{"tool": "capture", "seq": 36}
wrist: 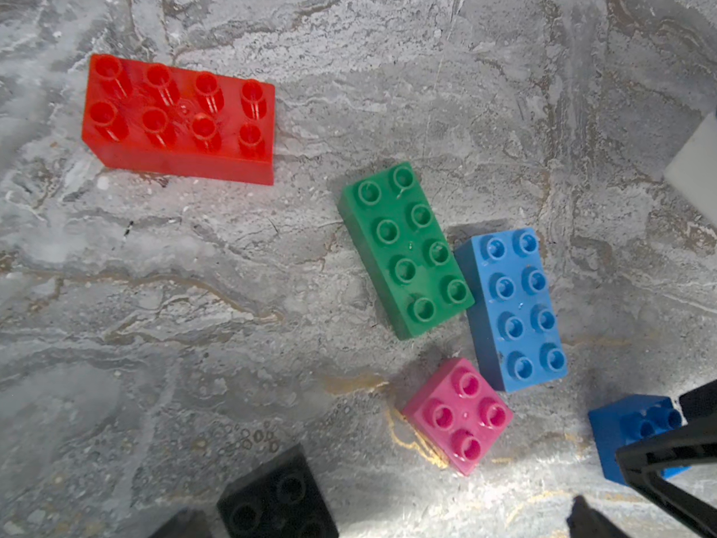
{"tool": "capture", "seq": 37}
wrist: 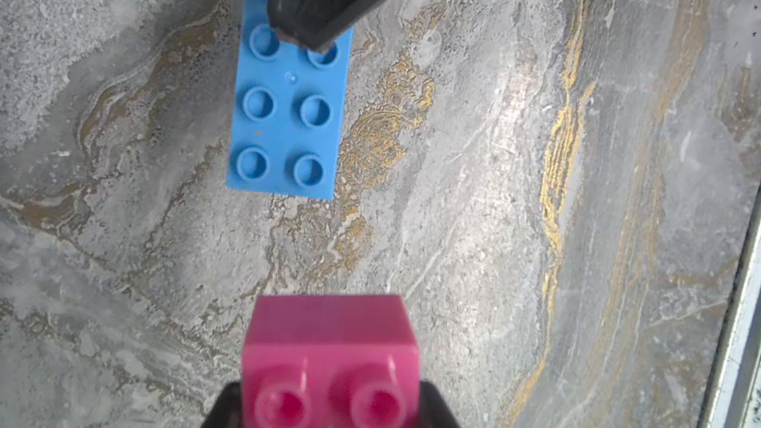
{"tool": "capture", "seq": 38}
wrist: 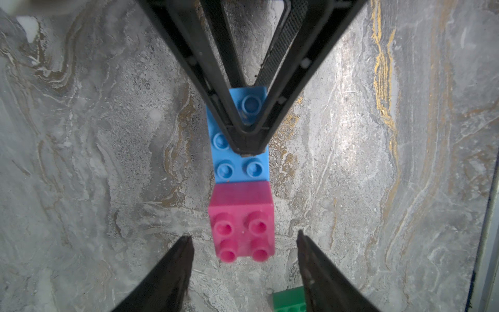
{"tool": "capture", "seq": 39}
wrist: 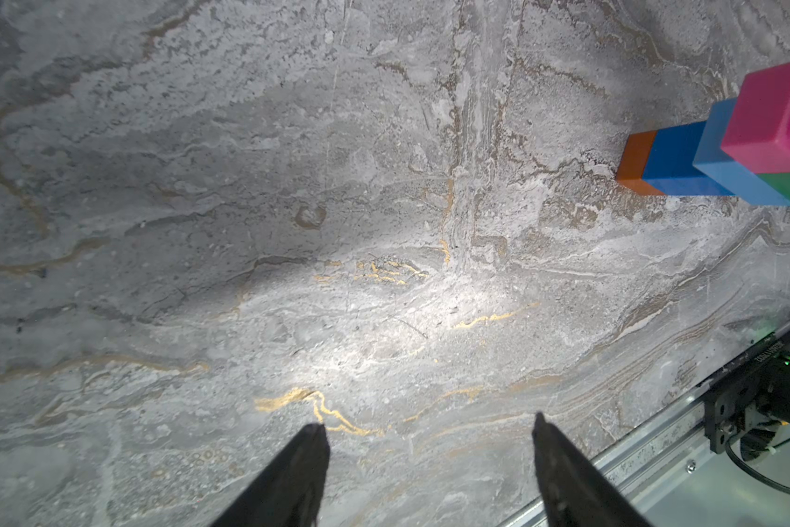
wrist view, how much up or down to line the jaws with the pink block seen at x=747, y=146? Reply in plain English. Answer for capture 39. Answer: Should be 7 centimetres up.
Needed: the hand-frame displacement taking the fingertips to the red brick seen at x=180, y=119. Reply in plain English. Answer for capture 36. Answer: 8 centimetres to the left, 8 centimetres up and 10 centimetres forward to reach the red brick seen at x=180, y=119.
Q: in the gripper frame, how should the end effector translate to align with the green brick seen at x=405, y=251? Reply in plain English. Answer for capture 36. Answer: Translate 1 centimetre to the right and 4 centimetres up.
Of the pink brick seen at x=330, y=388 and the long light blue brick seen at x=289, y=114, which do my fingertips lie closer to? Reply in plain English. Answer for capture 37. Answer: Should be the pink brick.
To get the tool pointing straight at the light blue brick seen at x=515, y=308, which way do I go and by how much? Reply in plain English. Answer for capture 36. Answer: 5 centimetres to the right and 2 centimetres up, then it's aligned.
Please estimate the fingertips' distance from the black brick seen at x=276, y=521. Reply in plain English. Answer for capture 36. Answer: Close to 5 centimetres.
